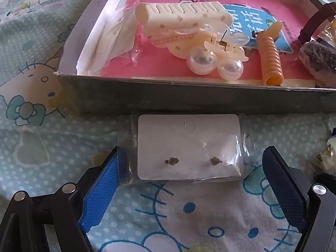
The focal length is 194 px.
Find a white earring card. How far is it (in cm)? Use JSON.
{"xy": [189, 150], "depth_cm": 10.9}
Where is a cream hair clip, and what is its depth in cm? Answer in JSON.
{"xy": [184, 17], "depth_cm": 12.6}
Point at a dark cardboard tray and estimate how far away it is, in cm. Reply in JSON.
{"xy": [193, 99], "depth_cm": 10.8}
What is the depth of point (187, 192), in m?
0.105
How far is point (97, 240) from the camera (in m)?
0.075
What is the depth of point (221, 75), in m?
0.143
